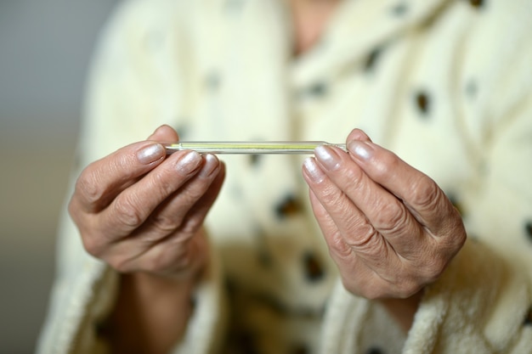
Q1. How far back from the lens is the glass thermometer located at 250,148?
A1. The depth is 15.9 in.

